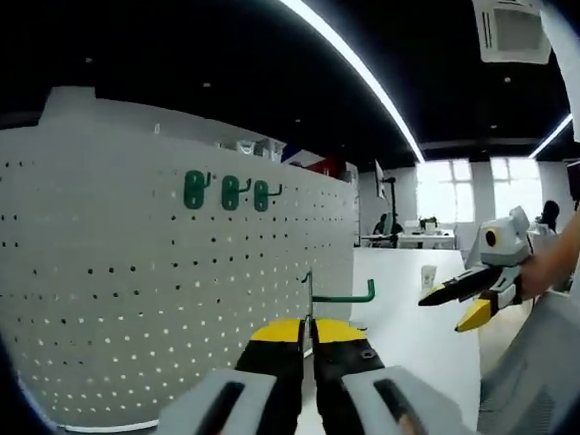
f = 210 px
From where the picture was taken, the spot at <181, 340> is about 20.0 cm away.
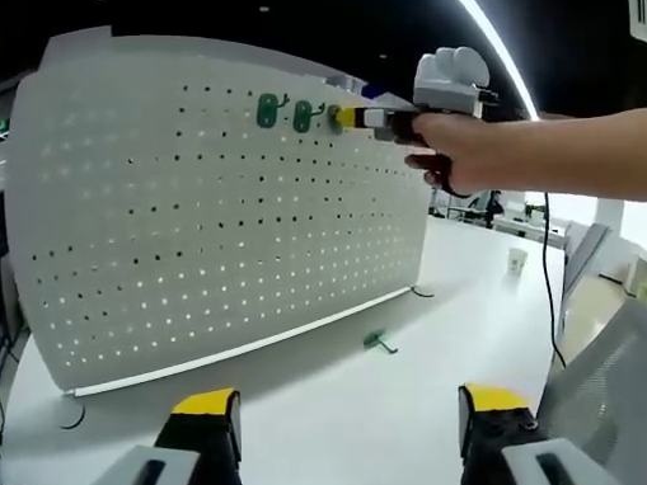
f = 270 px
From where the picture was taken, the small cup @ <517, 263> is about 72.6 cm away.
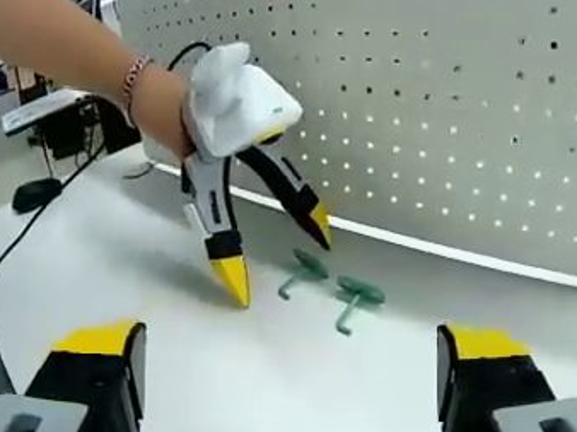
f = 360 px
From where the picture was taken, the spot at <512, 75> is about 21.6 cm away.
